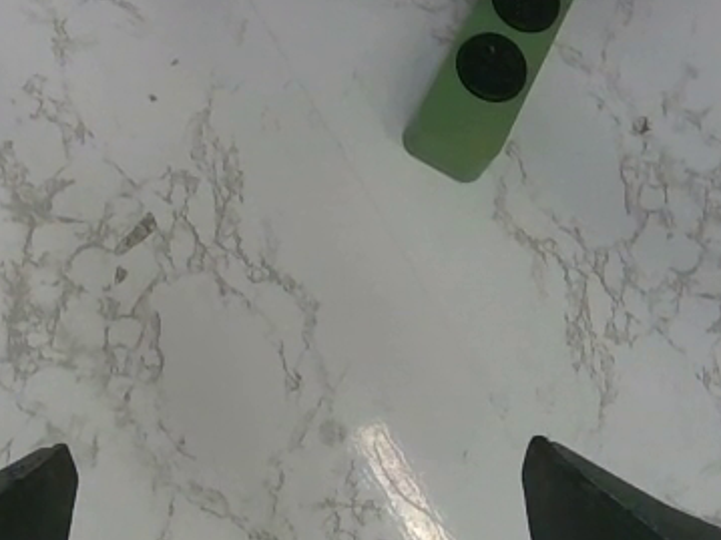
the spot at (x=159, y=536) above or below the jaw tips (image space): below
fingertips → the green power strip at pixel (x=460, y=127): 28.4 centimetres
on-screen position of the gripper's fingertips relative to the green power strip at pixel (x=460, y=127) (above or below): below
